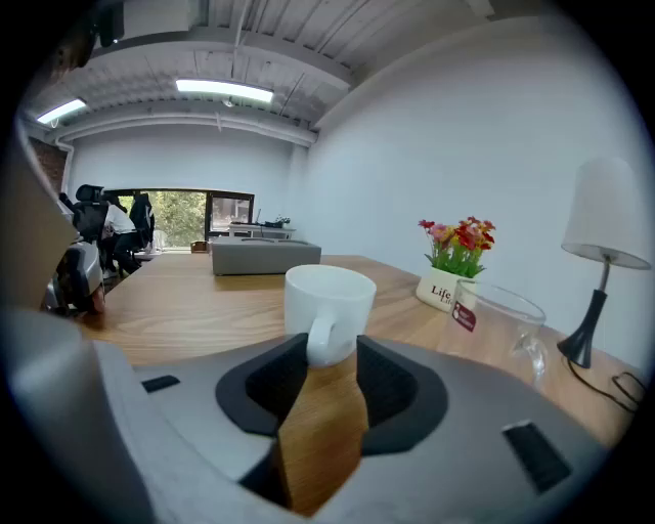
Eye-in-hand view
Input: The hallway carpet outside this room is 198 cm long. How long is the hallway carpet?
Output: 198 cm
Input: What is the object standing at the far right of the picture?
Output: It is a table lamp with a white shade and a dark base.
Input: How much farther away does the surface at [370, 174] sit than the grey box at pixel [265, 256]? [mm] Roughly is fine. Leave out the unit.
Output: 1018
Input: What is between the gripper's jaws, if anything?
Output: A white mug is between the jaws, with its handle facing the camera.
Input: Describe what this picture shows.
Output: A gripper reaches toward a mug on a wooden table that also holds a clear glass cup, a pot of flowers, a lamp and a grey box, with an office area and windows in the background.
